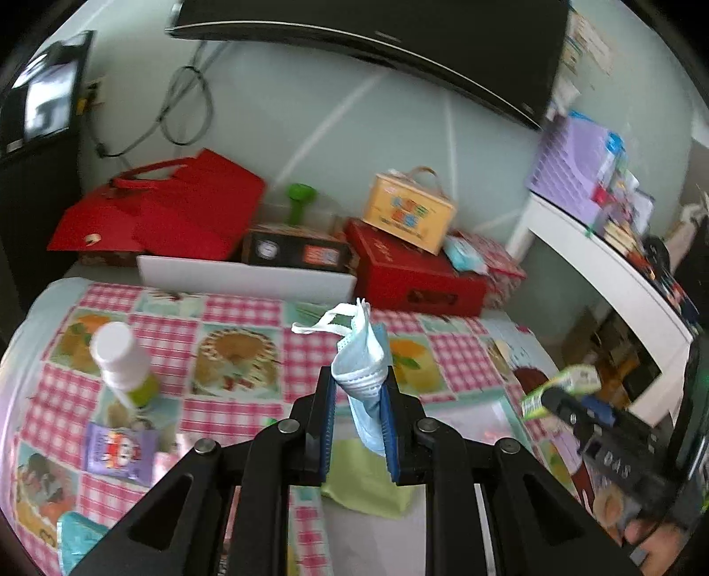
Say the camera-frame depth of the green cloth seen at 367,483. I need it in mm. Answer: 236 millimeters.
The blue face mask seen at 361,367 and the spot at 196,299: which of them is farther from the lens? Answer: The spot at 196,299.
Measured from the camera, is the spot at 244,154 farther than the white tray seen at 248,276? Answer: Yes.
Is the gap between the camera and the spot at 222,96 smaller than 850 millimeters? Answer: Yes.
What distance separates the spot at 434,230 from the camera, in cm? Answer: 59.8 centimeters.
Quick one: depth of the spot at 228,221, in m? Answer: 0.417 meters.
